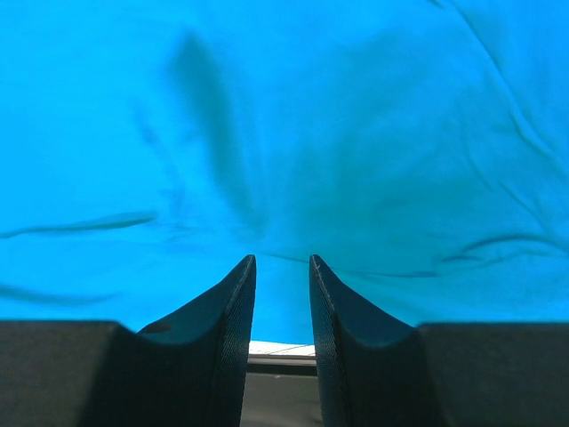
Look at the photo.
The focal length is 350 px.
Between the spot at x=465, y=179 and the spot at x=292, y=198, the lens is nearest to the spot at x=465, y=179.
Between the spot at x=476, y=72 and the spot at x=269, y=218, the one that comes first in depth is the spot at x=476, y=72.
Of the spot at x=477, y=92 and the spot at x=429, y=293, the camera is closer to the spot at x=477, y=92.
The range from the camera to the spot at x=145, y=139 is 20 centimeters.
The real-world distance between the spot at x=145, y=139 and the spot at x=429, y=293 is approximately 18 centimeters.
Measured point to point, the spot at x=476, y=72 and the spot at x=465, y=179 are 4 centimeters apart.
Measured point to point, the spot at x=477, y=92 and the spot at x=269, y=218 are 12 centimeters apart.
